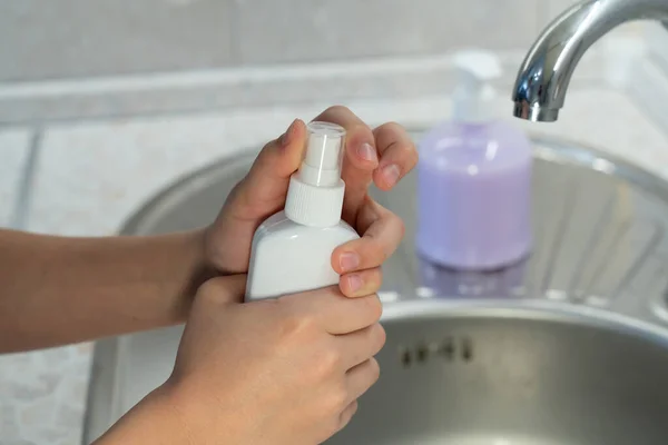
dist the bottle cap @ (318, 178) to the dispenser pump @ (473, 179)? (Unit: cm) 27.2 cm.
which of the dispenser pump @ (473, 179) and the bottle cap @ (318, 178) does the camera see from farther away The dispenser pump.
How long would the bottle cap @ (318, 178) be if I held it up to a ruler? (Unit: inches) 2.0 in.
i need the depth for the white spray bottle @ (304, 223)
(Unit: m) 0.642 m.
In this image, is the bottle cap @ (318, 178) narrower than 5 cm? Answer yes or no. Yes.
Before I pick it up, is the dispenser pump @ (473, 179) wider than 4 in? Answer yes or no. No.
